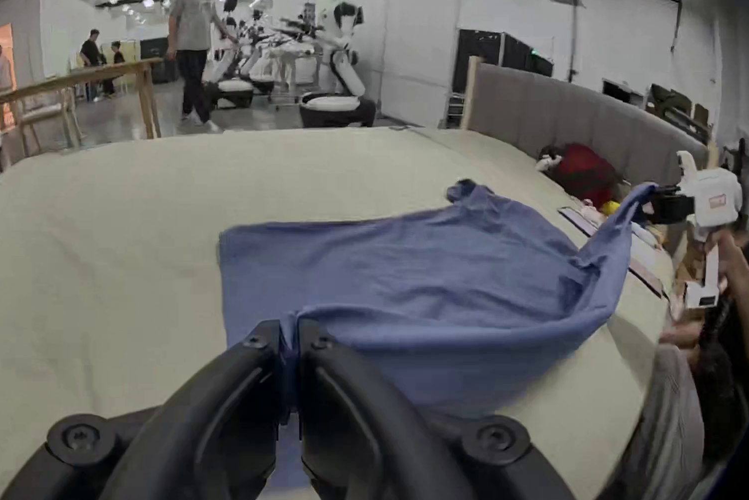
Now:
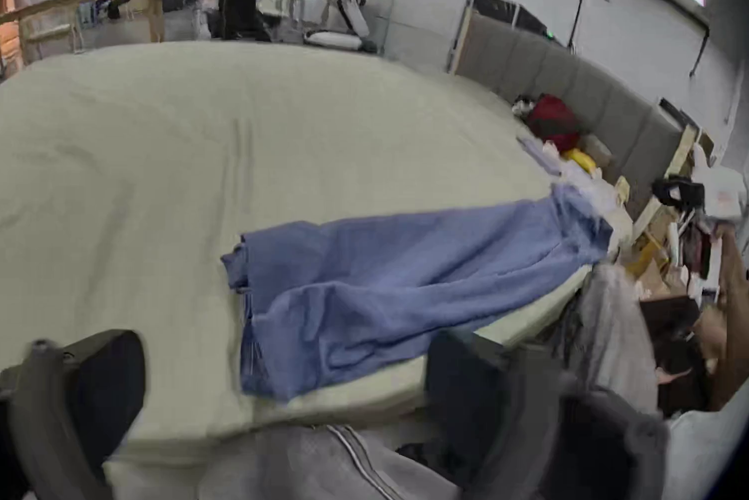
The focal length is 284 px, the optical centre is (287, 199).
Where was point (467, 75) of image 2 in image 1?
[480, 130]
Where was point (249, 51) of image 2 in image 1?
[250, 149]
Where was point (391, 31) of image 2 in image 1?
[385, 84]
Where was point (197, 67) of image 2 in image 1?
[192, 188]
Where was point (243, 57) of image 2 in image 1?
[244, 161]
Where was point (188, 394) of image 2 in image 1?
out of view
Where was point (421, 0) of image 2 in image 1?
[411, 49]
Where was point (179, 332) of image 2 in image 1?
out of view
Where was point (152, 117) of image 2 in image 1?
[140, 302]
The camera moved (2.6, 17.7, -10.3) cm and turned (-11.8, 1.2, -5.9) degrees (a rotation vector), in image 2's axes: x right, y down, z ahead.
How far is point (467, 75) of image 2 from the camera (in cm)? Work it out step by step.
Match in image 1: (480, 130)
Lens distortion: too large to triangulate
Depth ≈ 115.5 cm
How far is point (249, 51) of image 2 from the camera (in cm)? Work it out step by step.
Match in image 1: (250, 149)
Lens distortion: too large to triangulate
Depth ≈ 87.0 cm
